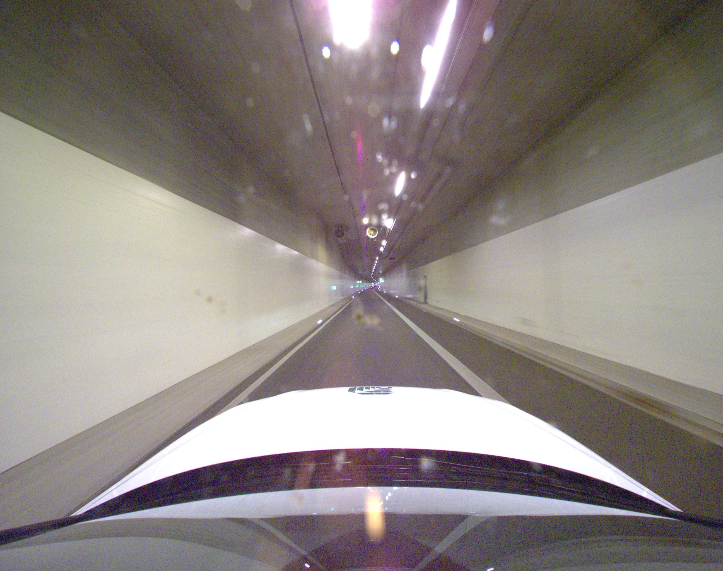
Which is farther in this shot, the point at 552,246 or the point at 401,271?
the point at 401,271

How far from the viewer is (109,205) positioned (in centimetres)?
325

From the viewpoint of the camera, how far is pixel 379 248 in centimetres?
3012

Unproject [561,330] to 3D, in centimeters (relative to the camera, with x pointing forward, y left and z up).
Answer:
(631, -455, -107)

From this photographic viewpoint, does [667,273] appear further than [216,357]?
No

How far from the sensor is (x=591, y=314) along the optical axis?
5471 millimetres

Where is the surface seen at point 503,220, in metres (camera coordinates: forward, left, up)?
(8.79, -4.46, 2.04)

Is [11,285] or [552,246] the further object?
[552,246]

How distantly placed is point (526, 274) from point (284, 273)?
7.82m

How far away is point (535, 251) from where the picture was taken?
716 cm

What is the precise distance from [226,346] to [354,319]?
7.16 m

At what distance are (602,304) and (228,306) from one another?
760cm

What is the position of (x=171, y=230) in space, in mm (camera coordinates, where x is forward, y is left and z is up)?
(4292, 3092, 843)

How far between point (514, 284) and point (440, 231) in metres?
8.70

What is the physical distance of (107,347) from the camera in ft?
10.3

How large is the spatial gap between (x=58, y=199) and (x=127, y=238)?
81 cm

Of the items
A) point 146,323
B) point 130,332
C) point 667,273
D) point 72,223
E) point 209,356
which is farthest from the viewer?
point 209,356

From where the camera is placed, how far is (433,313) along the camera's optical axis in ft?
47.6

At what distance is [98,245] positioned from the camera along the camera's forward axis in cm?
311

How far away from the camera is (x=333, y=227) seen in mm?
20226

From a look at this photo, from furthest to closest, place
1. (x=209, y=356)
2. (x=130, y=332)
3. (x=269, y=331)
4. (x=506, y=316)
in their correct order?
(x=506, y=316), (x=269, y=331), (x=209, y=356), (x=130, y=332)

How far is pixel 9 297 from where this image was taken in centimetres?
233

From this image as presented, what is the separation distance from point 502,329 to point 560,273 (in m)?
3.01
